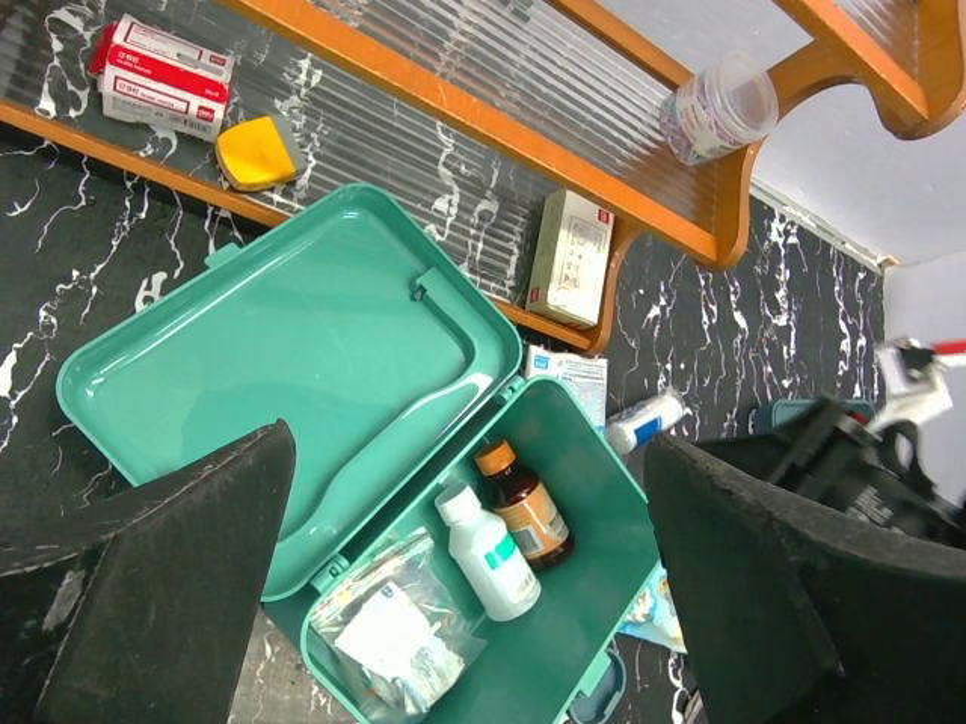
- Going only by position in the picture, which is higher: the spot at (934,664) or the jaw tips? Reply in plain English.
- The jaw tips are higher in the picture.
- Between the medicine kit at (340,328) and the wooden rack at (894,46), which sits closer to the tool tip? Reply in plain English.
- The medicine kit is the closer one.
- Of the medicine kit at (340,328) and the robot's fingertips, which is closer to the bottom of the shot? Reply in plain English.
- The robot's fingertips are nearer the bottom of the shot than the medicine kit at (340,328).
